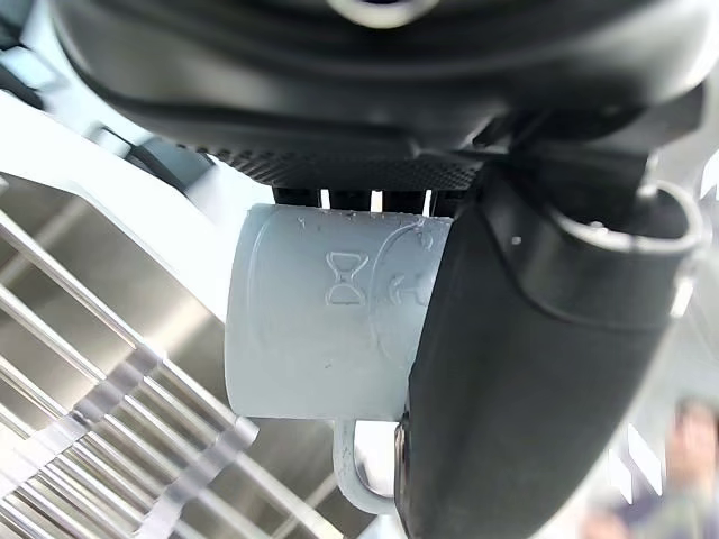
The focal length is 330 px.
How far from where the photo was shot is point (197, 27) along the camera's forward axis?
3.8cm

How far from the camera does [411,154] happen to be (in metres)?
0.06

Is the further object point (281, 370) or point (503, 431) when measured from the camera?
point (281, 370)

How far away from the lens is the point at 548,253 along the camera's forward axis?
0.04 m

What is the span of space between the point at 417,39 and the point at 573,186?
0.093ft

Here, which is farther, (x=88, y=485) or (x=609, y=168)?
(x=88, y=485)

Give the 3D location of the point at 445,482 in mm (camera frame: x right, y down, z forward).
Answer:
(13, 37, 62)

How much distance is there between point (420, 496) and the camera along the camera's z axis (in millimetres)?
67

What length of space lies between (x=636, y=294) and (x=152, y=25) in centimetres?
6.9

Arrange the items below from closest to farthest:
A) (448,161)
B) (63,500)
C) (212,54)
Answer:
(212,54) → (448,161) → (63,500)

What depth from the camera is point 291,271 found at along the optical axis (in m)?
0.09

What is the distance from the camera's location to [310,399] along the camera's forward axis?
3.39 inches

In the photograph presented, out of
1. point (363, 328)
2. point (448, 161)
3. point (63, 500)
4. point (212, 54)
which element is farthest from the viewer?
point (63, 500)

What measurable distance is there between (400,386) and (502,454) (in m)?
0.03

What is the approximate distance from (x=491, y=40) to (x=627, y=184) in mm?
28

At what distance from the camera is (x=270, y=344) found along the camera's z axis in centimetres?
8.5

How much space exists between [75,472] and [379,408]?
22.7 centimetres

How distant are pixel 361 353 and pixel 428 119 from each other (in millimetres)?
55

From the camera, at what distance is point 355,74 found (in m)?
0.04

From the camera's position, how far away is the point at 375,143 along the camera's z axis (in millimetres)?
51

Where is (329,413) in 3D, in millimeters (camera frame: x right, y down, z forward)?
(-12, 34, 87)

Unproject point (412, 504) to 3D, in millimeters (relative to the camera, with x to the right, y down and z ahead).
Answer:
(8, 46, 71)

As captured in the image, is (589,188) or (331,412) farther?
(331,412)
